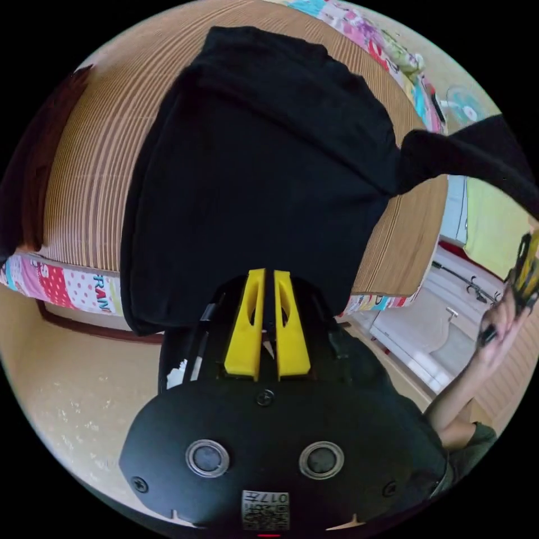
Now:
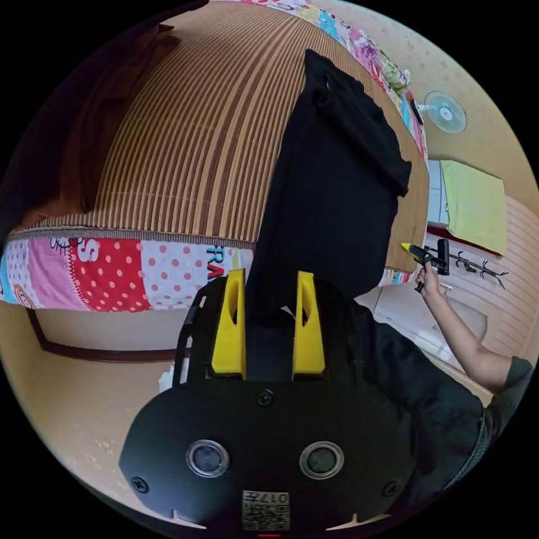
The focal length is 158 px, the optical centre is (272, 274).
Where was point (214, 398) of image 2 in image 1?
on the gripper
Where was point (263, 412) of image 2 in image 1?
on the gripper
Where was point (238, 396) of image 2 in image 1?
on the gripper
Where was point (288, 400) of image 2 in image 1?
on the gripper
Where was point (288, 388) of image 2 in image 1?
on the gripper
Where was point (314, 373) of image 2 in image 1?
on the gripper
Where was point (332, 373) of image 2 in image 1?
on the gripper
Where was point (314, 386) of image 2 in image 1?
on the gripper
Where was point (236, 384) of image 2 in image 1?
on the gripper
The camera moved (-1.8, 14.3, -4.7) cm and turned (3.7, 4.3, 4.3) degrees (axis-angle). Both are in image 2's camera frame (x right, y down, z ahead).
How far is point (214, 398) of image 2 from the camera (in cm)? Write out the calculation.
Same point in image 1: it moves with the camera, so can't triangulate
Depth ≈ 4.4 cm
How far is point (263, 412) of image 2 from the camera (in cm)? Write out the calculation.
Same point in image 1: it moves with the camera, so can't triangulate
Depth ≈ 4.1 cm
